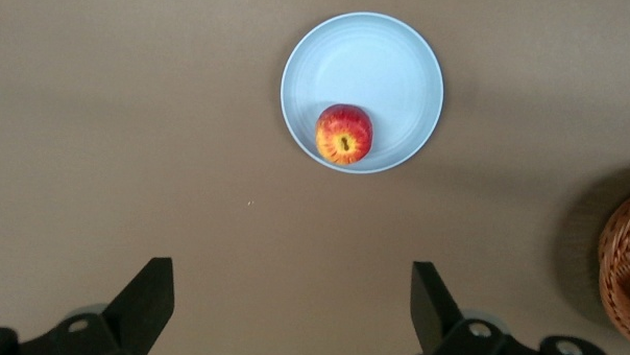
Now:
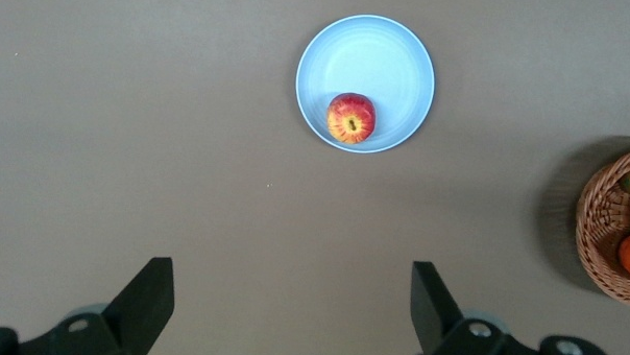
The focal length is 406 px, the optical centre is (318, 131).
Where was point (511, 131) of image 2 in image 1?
[530, 151]
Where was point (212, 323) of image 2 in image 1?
[187, 347]
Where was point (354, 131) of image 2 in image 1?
[346, 151]
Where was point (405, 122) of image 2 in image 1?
[407, 138]
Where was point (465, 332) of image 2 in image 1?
on the gripper
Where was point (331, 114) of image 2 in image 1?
[320, 130]
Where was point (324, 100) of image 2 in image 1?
[314, 110]
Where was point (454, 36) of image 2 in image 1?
[469, 38]
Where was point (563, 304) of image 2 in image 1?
hidden
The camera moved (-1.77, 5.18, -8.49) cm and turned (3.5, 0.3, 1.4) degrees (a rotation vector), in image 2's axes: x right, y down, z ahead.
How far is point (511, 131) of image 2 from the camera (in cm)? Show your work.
In image 1: (530, 151)
Lens distortion: small
With the camera's turn undone = (530, 151) rotated by (-3.5, -0.3, -1.4) degrees = (529, 171)
Shift in y = 171 − 131 = 40 px
Pixels from centre = 171 − 131 = 40 px
Depth = (focal length × move down − pixels from centre × move ahead) / shift = (406 × 5.18 − 40 × (-8.49)) / 40 = (2103.08 − (-339.6)) / 40 = 2442.68 / 40 = 61.1 cm
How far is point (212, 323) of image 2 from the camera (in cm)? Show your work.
In image 1: (187, 347)
Lens distortion: small
With the camera's turn undone = (187, 347) rotated by (-3.5, -0.3, -1.4) degrees = (186, 384)
Shift in y = 384 − 323 = 61 px
Pixels from centre = 384 − 131 = 253 px
Depth = (focal length × move down − pixels from centre × move ahead) / shift = (406 × 5.18 − 253 × (-8.49)) / 61 = (2103.08 − (-2147.97)) / 61 = 4251.05 / 61 = 69.7 cm
